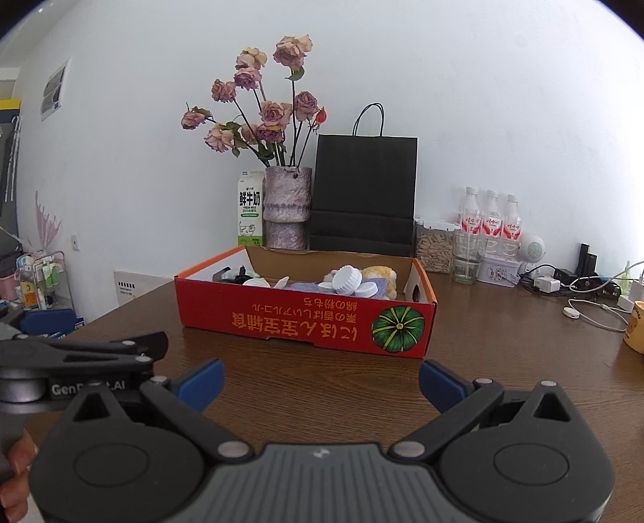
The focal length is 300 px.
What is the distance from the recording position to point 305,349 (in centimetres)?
35.1

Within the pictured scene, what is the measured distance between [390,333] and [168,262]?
100.0cm

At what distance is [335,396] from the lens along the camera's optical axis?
272 mm

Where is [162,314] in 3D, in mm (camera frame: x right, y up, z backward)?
(-252, -37, -424)

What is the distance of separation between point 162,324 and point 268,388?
218 millimetres

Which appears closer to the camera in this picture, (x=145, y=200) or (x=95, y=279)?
(x=145, y=200)

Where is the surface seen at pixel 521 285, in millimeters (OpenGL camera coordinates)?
(508, 14, -642)

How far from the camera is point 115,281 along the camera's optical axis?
1175 millimetres

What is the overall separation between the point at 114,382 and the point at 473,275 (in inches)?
27.43

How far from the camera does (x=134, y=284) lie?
1.142 m

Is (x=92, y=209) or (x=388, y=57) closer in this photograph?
(x=388, y=57)

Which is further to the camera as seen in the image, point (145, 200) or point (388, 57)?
point (145, 200)

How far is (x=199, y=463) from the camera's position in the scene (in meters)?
0.048

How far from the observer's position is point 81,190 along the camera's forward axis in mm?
1084

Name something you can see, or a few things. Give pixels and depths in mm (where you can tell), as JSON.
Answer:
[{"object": "purple cloth", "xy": [306, 287]}, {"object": "yellow-and-white plush toy", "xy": [382, 274], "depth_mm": 422}]

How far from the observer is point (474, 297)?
0.546 meters

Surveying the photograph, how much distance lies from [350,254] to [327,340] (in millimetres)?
233

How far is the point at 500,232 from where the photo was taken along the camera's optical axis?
687 mm
